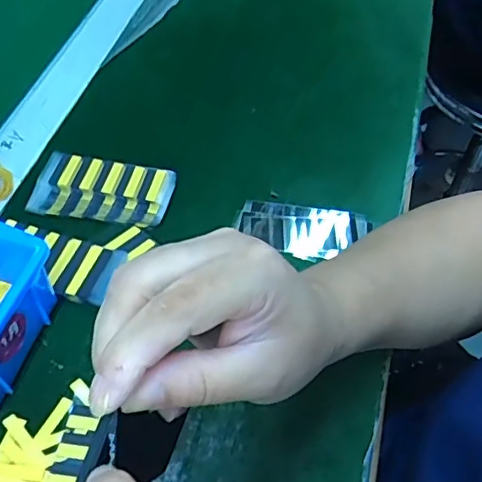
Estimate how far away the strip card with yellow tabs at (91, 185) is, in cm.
42.1
